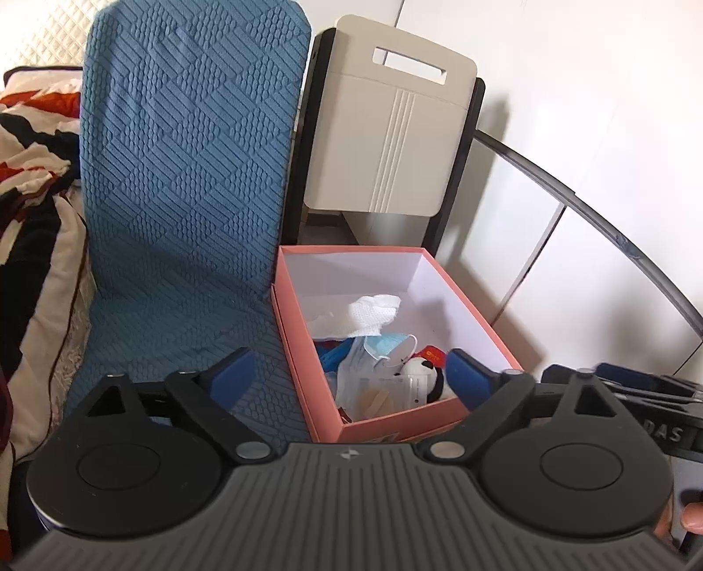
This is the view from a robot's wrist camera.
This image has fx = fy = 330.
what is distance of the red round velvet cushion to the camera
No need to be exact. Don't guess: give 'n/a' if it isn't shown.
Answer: n/a
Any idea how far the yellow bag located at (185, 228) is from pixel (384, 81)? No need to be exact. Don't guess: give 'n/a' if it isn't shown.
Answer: n/a
